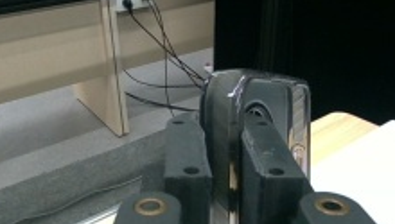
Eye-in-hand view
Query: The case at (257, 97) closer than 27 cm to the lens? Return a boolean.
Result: True
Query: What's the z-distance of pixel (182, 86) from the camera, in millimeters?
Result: 2322 mm.
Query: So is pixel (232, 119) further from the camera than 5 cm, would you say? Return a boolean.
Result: True
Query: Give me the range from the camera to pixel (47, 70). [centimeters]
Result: 156.1 cm.
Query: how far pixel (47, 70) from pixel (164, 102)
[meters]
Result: 0.741 m.
